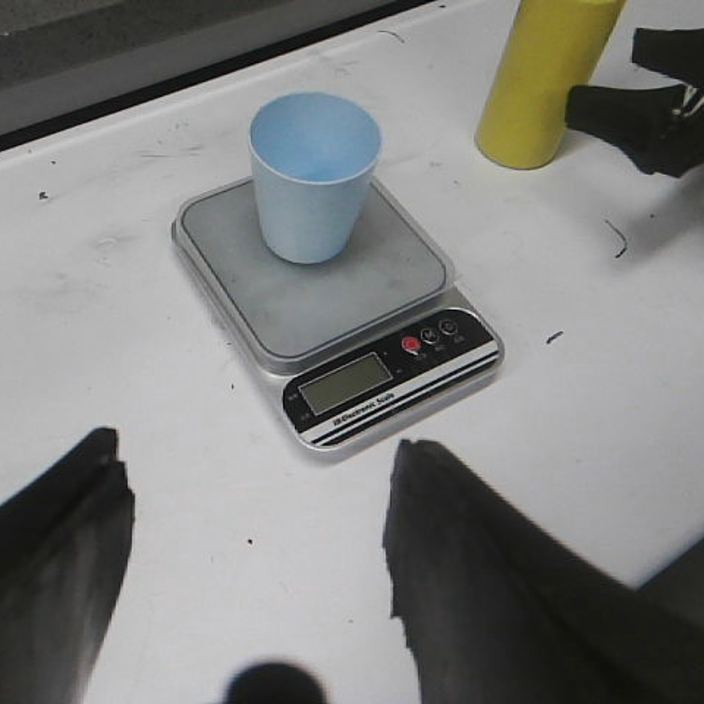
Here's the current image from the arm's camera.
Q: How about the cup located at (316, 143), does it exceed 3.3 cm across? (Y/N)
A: Y
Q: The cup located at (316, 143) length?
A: 9.9 cm
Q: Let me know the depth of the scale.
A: 43.7 cm
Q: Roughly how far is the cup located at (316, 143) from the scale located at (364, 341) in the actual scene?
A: 12.4 cm
